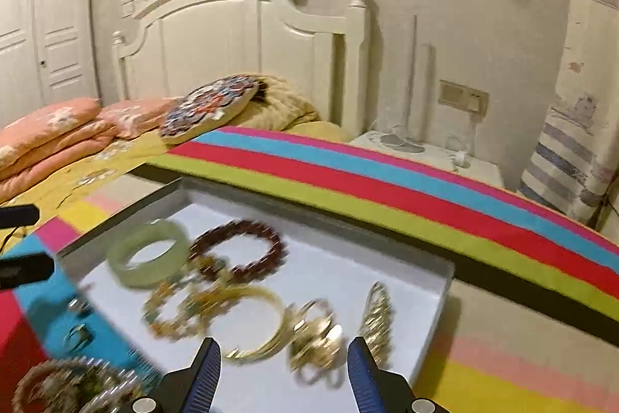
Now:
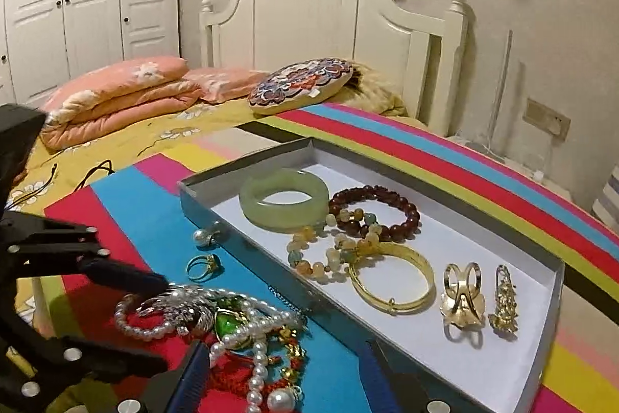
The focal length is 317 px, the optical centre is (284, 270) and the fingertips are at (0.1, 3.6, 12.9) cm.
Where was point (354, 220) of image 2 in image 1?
[206, 267]
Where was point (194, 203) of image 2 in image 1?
[66, 274]
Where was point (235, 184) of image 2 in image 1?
[105, 246]
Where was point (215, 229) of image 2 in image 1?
[85, 297]
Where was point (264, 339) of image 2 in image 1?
[119, 403]
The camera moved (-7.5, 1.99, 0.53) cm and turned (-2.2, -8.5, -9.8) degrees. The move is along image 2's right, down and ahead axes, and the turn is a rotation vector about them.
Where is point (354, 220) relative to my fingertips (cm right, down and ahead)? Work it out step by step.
In image 1: (206, 267)
Lens distortion: small
Corrected for the turn = (206, 267) rotated by (2.2, 8.5, 9.8) degrees = (257, 246)
Parallax in x = 257 - 354 = -97 px
Pixels from centre = 257 - 284 = -27 px
Depth = (focal length * move right - pixels from centre * move ahead) / parallax = (317 * (-7.5) - (-27) * 0.53) / (-97) = (-2377.5 - (-14.31)) / (-97) = -2363.19 / (-97) = 24.4 cm
Right of the camera ≈ 5.6 cm
Down from the camera ≈ -4.0 cm
Offset = (right, down, depth) - fingertips = (5.6, -4.0, 24.4) - (0.1, 3.6, 12.9) = (5.5, -7.6, 11.5) cm
Between the fingers? no
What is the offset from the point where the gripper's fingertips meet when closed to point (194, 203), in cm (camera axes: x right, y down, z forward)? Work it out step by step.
In image 1: (66, 274)
Lens distortion: too large to triangulate
Depth by eye ≈ 23.5 cm
Right of the camera ≈ -7.0 cm
Down from the camera ≈ -5.3 cm
Offset = (right, down, depth) - fingertips = (-7.0, -5.3, 23.5) - (0.1, 3.6, 12.9) = (-7.1, -8.9, 10.6) cm
Between the fingers? no
